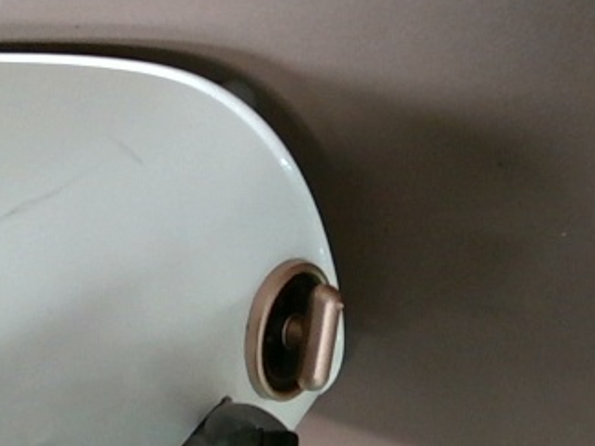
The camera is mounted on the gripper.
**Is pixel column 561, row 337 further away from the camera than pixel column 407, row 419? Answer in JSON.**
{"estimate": false}

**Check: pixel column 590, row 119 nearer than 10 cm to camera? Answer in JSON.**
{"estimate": false}

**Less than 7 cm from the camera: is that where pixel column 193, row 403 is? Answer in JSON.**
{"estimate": false}

